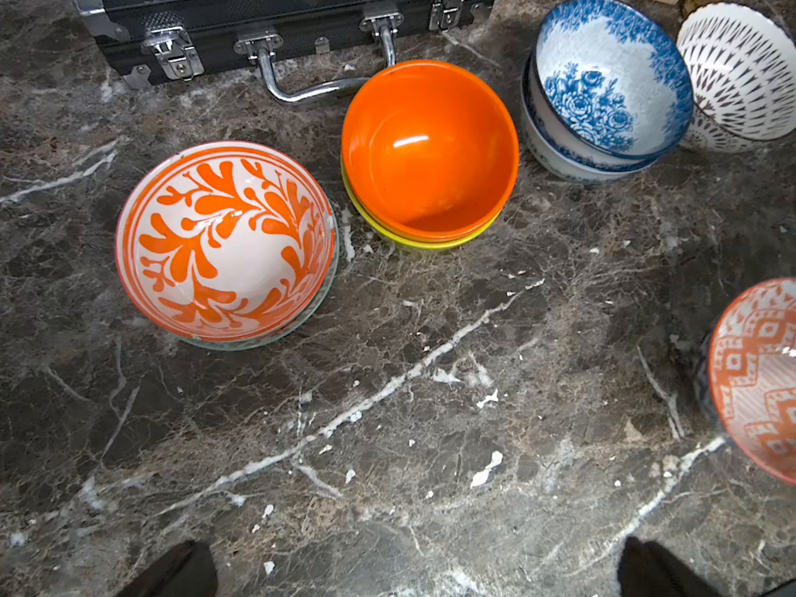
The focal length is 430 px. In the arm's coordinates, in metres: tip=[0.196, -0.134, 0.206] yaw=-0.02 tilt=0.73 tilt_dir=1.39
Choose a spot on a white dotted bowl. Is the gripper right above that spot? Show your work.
White dotted bowl: at (745, 76)
Spot straight below the gripper: (377, 478)
Gap right in the picture ≈ 0.295 m
Gap up in the picture ≈ 0.291 m
Picture right, in the arm's axes = (cos(yaw), sin(yaw)) = (cos(-0.02), sin(-0.02)) = (1.000, -0.020)
Picture up, in the arm's axes = (-sin(yaw), cos(yaw)) = (0.020, 1.000)
Move = gap right · picture right + gap up · picture up = 0.295 · (1.000, -0.020) + 0.291 · (0.020, 1.000) = (0.301, 0.285) m
Target = tip + move = (0.196, -0.134) + (0.301, 0.285) = (0.497, 0.151) m
Distance to move = √(0.301² + 0.285²) = 0.415 m
Lined up (within 0.02 m)? 0.415 ≥ 0.02, so no
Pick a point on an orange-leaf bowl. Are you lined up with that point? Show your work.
Orange-leaf bowl: at (223, 241)
Spot straight below the gripper: (377, 478)
Gap right in the picture ≈ -0.103 m
Gap up in the picture ≈ 0.140 m
Picture right, in the arm's axes = (cos(yaw), sin(yaw)) = (cos(-0.02), sin(-0.02)) = (1.000, -0.020)
Picture up, in the arm's axes = (-sin(yaw), cos(yaw)) = (0.020, 1.000)
Move = gap right · picture right + gap up · picture up = -0.103 · (1.000, -0.020) + 0.140 · (0.020, 1.000) = (-0.100, 0.142) m
Target = tip + move = (0.196, -0.134) + (-0.100, 0.142) = (0.096, 0.008) m
Distance to move = √((-0.100)² + 0.142²) = 0.174 m
Lined up (within 0.02 m)? 0.174 ≥ 0.02, so no
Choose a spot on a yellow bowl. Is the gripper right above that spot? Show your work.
Yellow bowl: at (410, 243)
Spot straight below the gripper: (377, 478)
Gap right in the picture ≈ 0.015 m
Gap up in the picture ≈ 0.132 m
Picture right, in the arm's axes = (cos(yaw), sin(yaw)) = (cos(-0.02), sin(-0.02)) = (1.000, -0.020)
Picture up, in the arm's axes = (-sin(yaw), cos(yaw)) = (0.020, 1.000)
Move = gap right · picture right + gap up · picture up = 0.015 · (1.000, -0.020) + 0.132 · (0.020, 1.000) = (0.018, 0.132) m
Target = tip + move = (0.196, -0.134) + (0.018, 0.132) = (0.214, -0.002) m
Distance to move = √(0.018² + 0.132²) = 0.133 m
Lined up (within 0.02 m)? 0.133 ≥ 0.02, so no
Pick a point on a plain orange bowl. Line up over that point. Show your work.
Plain orange bowl: at (428, 151)
Spot straight below the gripper: (377, 478)
Gap right in the picture ≈ 0.031 m
Gap up in the picture ≈ 0.207 m
Picture right, in the arm's axes = (cos(yaw), sin(yaw)) = (cos(-0.02), sin(-0.02)) = (1.000, -0.020)
Picture up, in the arm's axes = (-sin(yaw), cos(yaw)) = (0.020, 1.000)
Move = gap right · picture right + gap up · picture up = 0.031 · (1.000, -0.020) + 0.207 · (0.020, 1.000) = (0.035, 0.206) m
Target = tip + move = (0.196, -0.134) + (0.035, 0.206) = (0.231, 0.072) m
Distance to move = √(0.035² + 0.206²) = 0.209 m
Already lined up (within 0.02 m)? 0.209 ≥ 0.02, so no
